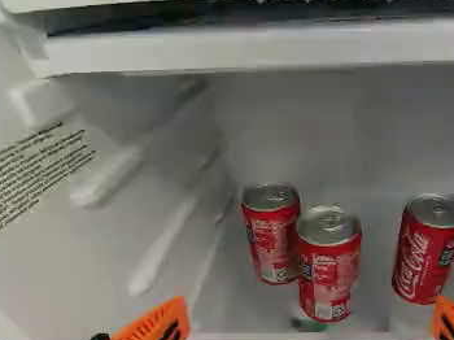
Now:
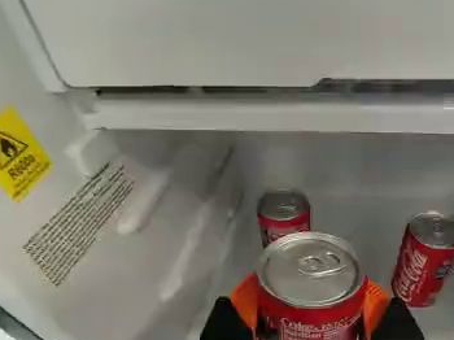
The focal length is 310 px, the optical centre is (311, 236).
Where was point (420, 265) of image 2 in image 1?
[422, 250]
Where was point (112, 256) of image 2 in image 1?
[62, 226]
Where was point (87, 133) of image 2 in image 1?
[36, 80]
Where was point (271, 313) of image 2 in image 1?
moved
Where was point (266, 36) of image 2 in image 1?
out of view
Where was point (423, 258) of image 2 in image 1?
[425, 241]
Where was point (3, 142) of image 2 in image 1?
out of view
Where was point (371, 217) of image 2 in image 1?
[368, 218]
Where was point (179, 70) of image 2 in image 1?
out of view
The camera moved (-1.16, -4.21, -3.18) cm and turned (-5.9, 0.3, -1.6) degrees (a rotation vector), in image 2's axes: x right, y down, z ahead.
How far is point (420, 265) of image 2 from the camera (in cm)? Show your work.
Same point in image 1: (422, 250)
Lens distortion: small
Without the rotation = (422, 250) rotated by (5.9, -0.3, 1.6) degrees = (420, 221)
Shift in y = 221 - 265 = -44 px
Pixels from centre = 221 - 236 = -15 px
Depth = (focal length * move down - pixels from centre * move ahead) / shift = (310 * (-4.21) - (-15) * (-3.18)) / (-44) = (-1305.1 - 47.7) / (-44) = -1352.8 / (-44) = 30.7 cm
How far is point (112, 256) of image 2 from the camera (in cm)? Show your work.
Same point in image 1: (62, 226)
Lens distortion: small
Without the rotation = (62, 226) rotated by (5.9, -0.3, 1.6) degrees = (58, 187)
Shift in y = 187 - 256 = -69 px
Pixels from centre = 187 - 236 = -49 px
Depth = (focal length * move down - pixels from centre * move ahead) / shift = (310 * (-4.21) - (-49) * (-3.18)) / (-69) = (-1305.1 - 155.82) / (-69) = -1460.92 / (-69) = 21.2 cm
